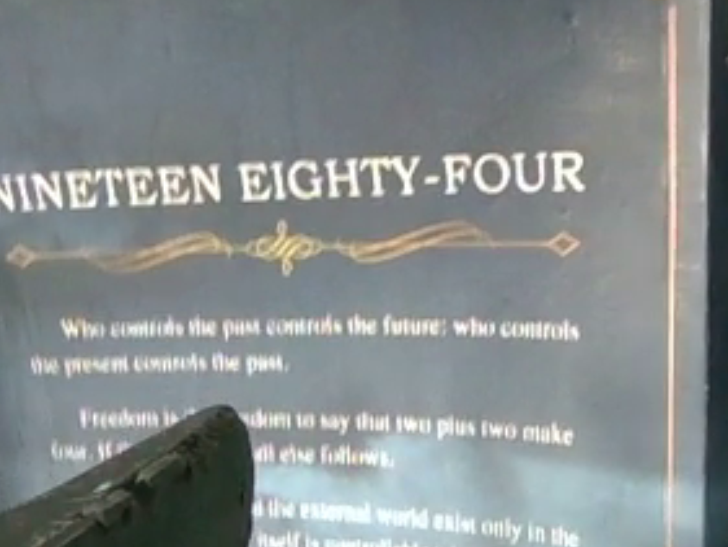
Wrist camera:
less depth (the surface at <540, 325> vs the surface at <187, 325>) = The surface at <540, 325>.
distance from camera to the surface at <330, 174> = 17.7 centimetres.
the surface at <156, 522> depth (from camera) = 12.0 centimetres.
